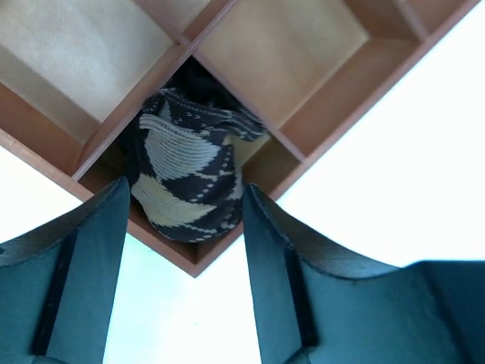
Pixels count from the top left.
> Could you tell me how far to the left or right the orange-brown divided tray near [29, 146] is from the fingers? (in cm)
left by 7.2 cm
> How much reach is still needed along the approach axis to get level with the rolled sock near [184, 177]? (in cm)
approx. 1.3 cm
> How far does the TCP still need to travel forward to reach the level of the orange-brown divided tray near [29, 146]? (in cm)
approx. 2.1 cm
